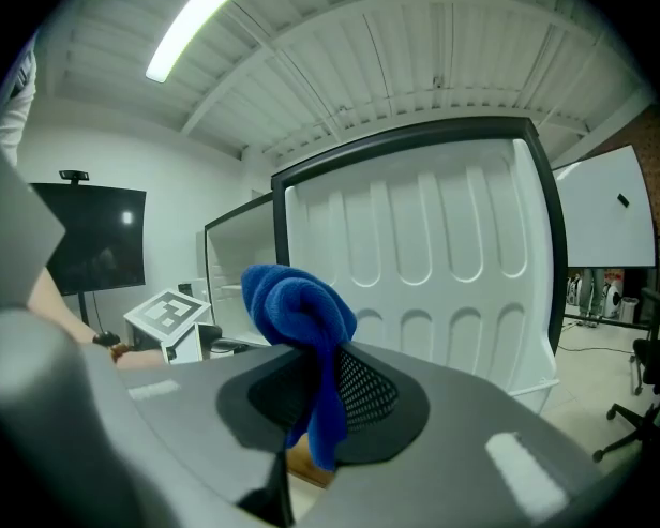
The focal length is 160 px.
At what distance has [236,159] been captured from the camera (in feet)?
6.441

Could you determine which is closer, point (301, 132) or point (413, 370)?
point (413, 370)

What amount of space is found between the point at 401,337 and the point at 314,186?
0.244m

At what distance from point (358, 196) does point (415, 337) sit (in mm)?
196

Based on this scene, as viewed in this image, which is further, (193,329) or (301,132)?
(301,132)

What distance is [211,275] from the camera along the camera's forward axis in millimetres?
481

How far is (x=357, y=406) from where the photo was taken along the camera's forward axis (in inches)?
3.00

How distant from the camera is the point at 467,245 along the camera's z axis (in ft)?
0.487

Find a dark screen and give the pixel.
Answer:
(86,243)

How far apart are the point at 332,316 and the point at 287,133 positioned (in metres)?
2.703

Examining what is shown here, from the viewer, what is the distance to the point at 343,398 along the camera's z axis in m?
0.091

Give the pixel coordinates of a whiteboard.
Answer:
(610, 210)

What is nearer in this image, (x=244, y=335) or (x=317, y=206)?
(x=317, y=206)

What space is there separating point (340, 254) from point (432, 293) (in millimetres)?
126

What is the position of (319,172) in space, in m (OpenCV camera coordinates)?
(-0.015, -0.136, 0.221)

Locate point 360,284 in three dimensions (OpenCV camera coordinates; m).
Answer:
(0.040, 0.027, 0.209)

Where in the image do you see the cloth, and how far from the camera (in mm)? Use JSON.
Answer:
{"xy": [295, 302], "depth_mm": 95}

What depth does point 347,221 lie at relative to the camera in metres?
0.212

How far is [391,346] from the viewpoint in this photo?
0.193 m

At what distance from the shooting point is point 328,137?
79.94 inches
